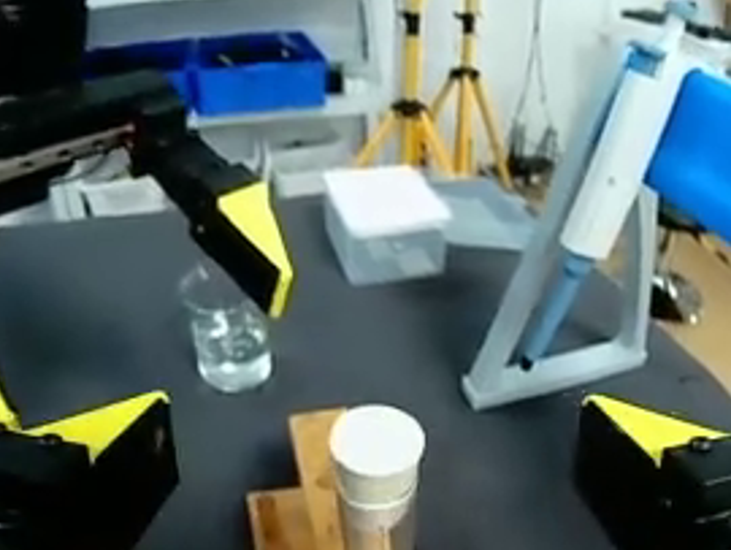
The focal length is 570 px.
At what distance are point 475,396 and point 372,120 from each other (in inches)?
79.46

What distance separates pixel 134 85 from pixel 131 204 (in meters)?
1.83

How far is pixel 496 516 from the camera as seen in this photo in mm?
343

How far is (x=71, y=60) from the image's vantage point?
18.1 centimetres

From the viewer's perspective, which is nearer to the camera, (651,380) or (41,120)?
(41,120)

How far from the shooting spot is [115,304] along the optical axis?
52.0 centimetres

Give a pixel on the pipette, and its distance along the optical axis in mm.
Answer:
(599, 180), 276 mm

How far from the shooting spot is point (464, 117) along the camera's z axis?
2.04 meters

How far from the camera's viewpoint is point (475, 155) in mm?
2604

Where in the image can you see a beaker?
[226, 331]

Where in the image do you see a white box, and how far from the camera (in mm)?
[388,223], 537 mm

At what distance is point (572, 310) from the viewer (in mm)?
526

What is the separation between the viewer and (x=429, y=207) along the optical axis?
0.56 meters

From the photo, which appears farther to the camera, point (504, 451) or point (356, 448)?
point (504, 451)

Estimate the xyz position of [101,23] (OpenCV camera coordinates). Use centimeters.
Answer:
(-106.2, -96.7, 193.4)

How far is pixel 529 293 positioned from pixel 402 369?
5.31 inches

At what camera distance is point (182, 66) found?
1.96 metres

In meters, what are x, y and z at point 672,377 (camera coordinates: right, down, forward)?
(0.262, 0.095, 0.437)

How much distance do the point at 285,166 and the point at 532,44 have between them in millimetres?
1308

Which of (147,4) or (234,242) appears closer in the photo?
(234,242)
